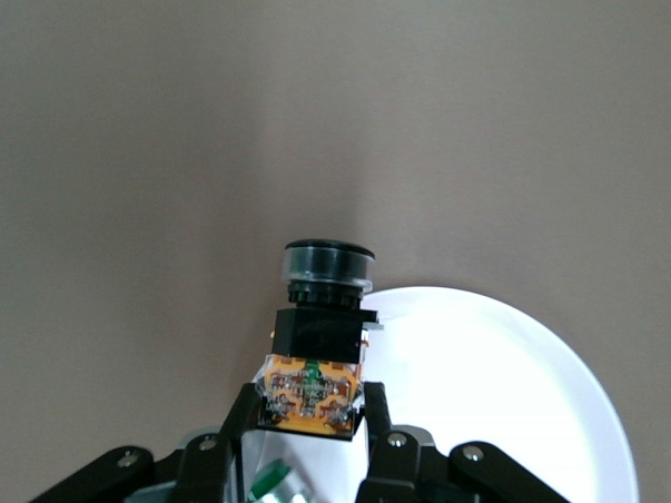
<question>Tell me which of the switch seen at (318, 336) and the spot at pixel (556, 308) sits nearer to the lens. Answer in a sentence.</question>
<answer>Pretty sure it's the switch seen at (318, 336).</answer>
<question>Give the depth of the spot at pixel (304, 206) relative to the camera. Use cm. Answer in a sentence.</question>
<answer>It's about 22.3cm away.</answer>
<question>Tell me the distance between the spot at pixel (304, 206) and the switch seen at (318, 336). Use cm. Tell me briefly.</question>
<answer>Straight line: 9.1cm.</answer>
